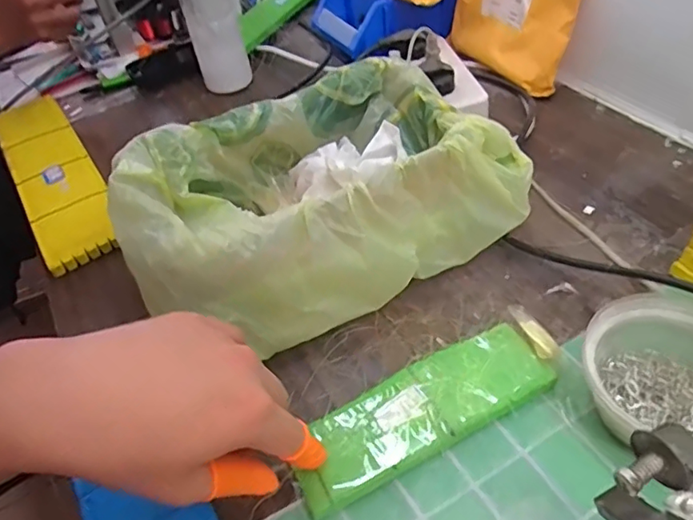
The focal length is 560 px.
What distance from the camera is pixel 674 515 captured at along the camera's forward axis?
201 mm

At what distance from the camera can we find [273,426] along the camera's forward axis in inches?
10.76

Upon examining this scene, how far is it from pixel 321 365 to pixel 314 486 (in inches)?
3.67

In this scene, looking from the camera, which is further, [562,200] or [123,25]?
[123,25]

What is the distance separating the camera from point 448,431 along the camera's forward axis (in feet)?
1.143

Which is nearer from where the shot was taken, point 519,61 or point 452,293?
point 452,293

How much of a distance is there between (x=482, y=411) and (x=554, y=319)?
0.106 metres

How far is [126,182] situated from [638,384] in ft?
1.199

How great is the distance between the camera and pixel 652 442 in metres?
0.212

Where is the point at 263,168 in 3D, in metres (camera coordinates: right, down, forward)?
(-0.072, -0.079, 0.481)

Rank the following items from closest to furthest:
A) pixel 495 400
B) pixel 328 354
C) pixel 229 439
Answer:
pixel 229 439
pixel 495 400
pixel 328 354

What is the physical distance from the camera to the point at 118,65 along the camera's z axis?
2.458 ft

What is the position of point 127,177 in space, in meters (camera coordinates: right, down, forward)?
(-0.155, -0.059, 0.393)

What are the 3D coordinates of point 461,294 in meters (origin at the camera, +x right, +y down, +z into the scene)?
(0.091, 0.028, 0.439)

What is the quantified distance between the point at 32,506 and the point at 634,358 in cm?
120.2

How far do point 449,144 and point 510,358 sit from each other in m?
0.156

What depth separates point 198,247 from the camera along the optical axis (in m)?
0.354

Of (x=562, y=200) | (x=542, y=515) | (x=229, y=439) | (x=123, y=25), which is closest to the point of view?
(x=229, y=439)

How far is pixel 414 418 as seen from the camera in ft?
1.175

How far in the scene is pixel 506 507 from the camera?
0.327 meters

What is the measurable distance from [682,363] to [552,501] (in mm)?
125

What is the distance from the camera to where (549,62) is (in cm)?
58.9

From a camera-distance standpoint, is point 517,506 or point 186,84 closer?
point 517,506
